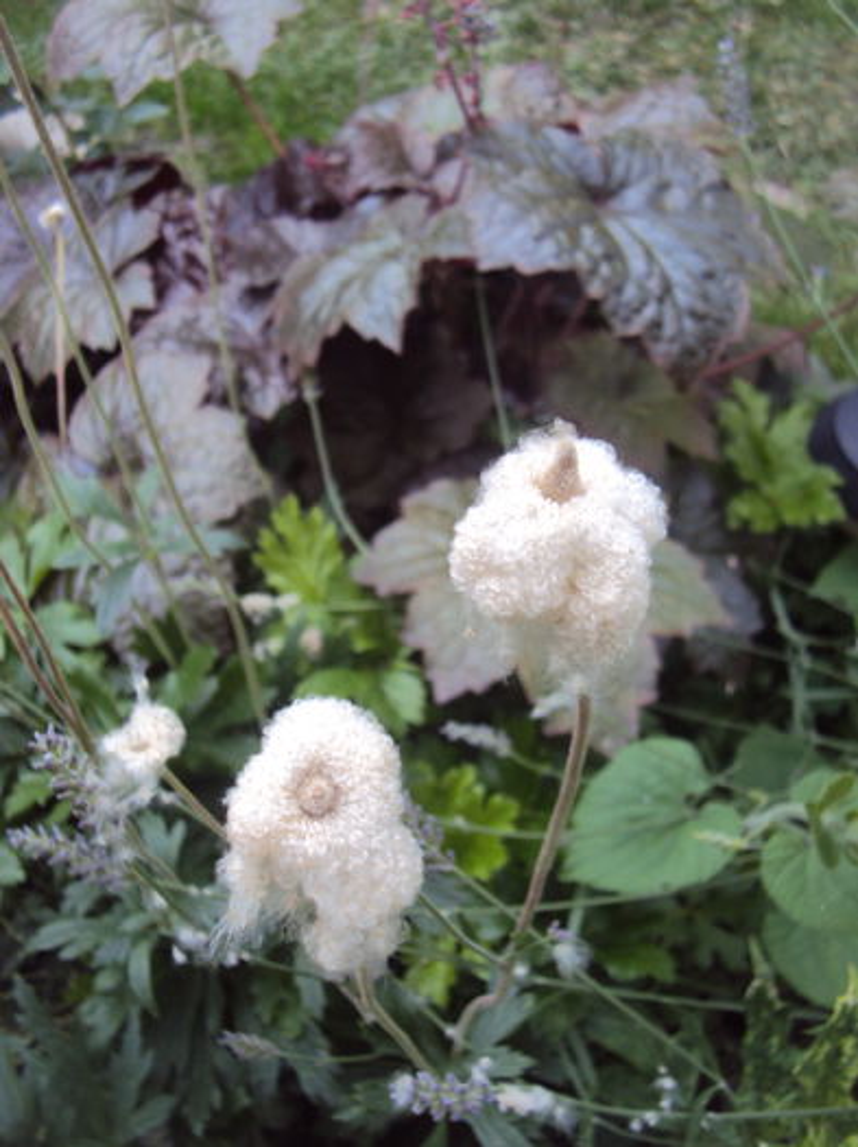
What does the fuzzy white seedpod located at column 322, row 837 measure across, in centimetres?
3.2 cm
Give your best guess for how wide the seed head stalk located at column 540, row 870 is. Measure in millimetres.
3 mm
